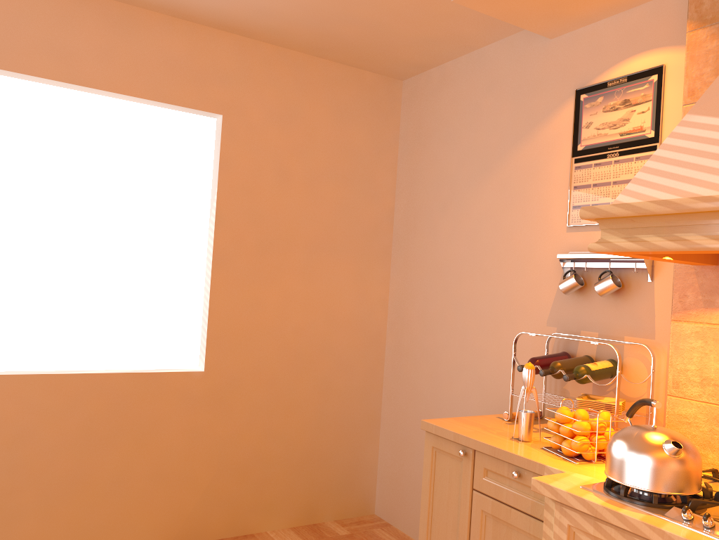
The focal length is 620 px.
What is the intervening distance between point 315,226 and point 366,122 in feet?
2.39

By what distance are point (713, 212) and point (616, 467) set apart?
2.34 ft

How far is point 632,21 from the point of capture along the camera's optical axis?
2.53m

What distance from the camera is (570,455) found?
81.5 inches

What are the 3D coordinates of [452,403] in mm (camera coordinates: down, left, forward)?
(709, -493, 3303)

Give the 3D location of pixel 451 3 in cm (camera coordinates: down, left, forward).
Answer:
(-120, -42, 281)

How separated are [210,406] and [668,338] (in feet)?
7.29

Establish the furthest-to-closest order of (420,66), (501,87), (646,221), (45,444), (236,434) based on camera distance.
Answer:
1. (420,66)
2. (236,434)
3. (501,87)
4. (45,444)
5. (646,221)

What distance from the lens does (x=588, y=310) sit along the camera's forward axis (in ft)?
8.57

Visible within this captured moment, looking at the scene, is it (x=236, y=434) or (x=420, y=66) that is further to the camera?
(x=420, y=66)

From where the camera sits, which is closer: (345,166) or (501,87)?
(501,87)

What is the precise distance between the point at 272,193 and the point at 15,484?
6.16 ft

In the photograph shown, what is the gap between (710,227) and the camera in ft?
5.04

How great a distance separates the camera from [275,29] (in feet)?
10.6

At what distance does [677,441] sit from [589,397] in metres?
0.79

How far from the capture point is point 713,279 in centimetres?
203

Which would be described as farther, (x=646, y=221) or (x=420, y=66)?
(x=420, y=66)

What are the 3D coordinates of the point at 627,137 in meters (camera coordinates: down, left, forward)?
(-0.53, -1.08, 2.51)

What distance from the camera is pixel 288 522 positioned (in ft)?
11.6

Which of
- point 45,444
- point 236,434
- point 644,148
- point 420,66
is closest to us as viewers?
point 644,148

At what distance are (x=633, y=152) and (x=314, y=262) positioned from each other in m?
1.81

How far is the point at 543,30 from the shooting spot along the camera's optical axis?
280 cm

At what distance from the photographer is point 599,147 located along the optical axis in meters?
2.62
